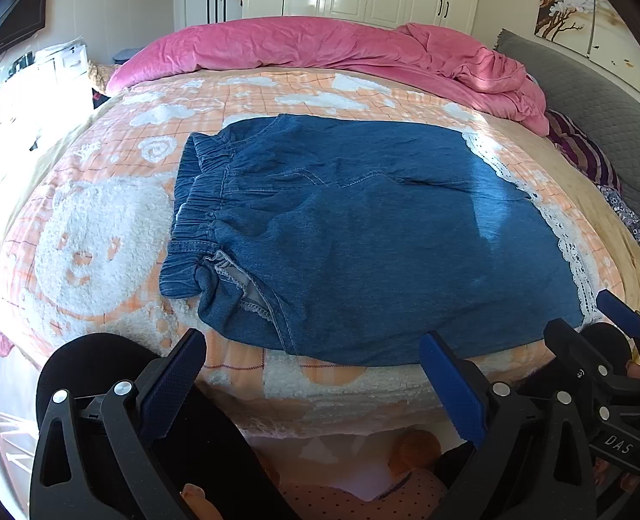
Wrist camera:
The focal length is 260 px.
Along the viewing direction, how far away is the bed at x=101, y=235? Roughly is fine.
~20 centimeters
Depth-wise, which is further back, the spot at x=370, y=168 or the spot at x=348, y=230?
The spot at x=370, y=168
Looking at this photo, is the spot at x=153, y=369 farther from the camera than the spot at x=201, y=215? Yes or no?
No
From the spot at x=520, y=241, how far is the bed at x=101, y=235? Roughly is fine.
~46 centimeters
